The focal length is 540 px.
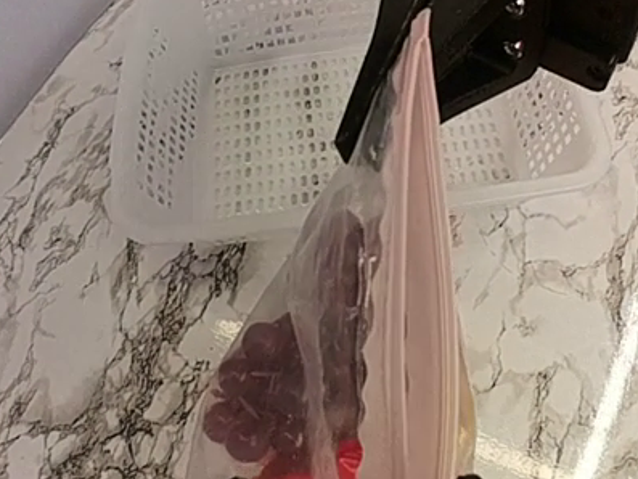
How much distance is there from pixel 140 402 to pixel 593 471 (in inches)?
13.88

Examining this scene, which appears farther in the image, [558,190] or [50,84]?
[50,84]

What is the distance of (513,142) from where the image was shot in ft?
1.456

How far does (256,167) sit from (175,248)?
0.099 metres

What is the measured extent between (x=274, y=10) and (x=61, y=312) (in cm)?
33.5

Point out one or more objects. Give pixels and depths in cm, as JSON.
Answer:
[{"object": "pink zip strip", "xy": [407, 225], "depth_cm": 11.3}]

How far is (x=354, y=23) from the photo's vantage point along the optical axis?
498mm

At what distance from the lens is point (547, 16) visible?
0.151 meters

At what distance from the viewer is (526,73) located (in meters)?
0.170

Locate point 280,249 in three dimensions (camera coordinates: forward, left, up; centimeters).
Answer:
(44.0, 3.1, -0.8)

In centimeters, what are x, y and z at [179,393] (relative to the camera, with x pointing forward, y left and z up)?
(40.4, 11.0, -12.0)

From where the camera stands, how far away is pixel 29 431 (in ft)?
1.320

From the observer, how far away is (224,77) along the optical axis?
0.511 meters

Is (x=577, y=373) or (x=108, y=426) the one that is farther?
(x=108, y=426)

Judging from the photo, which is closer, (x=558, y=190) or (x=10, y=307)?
(x=558, y=190)

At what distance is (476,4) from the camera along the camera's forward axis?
0.126m

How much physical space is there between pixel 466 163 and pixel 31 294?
1.339 ft

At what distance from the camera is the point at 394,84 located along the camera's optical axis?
0.129 m
